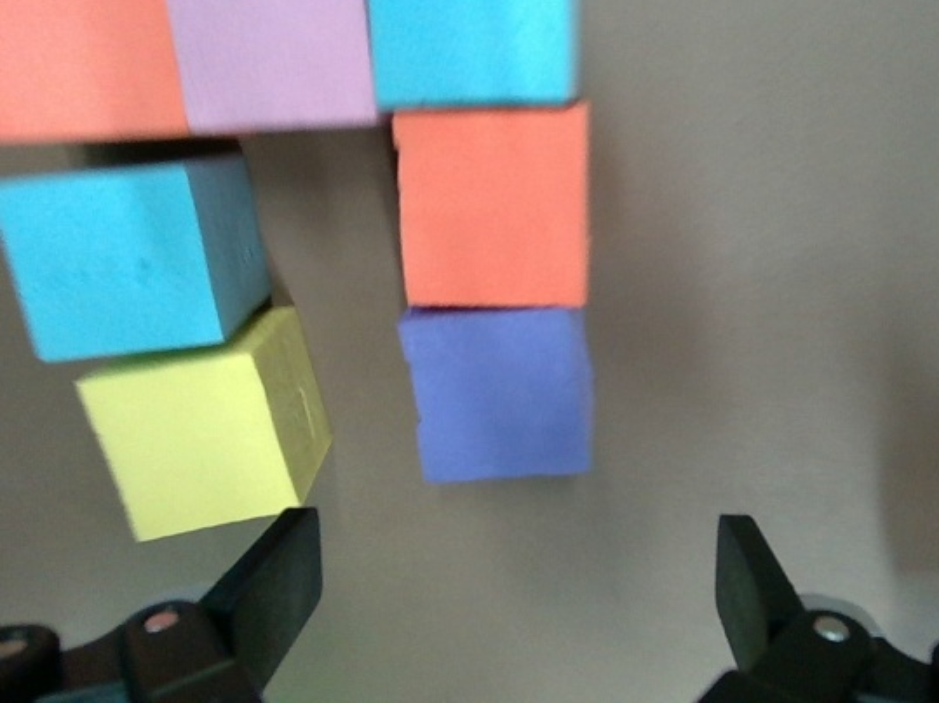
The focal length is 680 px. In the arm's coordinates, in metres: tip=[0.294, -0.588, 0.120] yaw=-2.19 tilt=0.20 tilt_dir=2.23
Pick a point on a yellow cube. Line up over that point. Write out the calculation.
Yellow cube: at (204, 425)
Where the gripper would land: (545, 415)
Offset right in the image ≈ -0.117 m
Offset up in the image ≈ -0.001 m
Image right, in the arm's axes = (cos(yaw), sin(yaw)) = (cos(-2.19), sin(-2.19)) = (-0.580, -0.814)
Image up, in the arm's axes = (-sin(yaw), cos(yaw)) = (0.814, -0.580)
Move = offset right × image right + offset up × image up = -0.117 × (-0.580, -0.814) + (-0.001) × (0.814, -0.580) = (0.067, 0.096) m
Goal = tip + move = (0.294, -0.588) + (0.067, 0.096) = (0.361, -0.492) m
Distance to move = √(0.067² + 0.096²) = 0.117 m
Lined up already (within 0.02 m)? 0.117 ≥ 0.02, so no
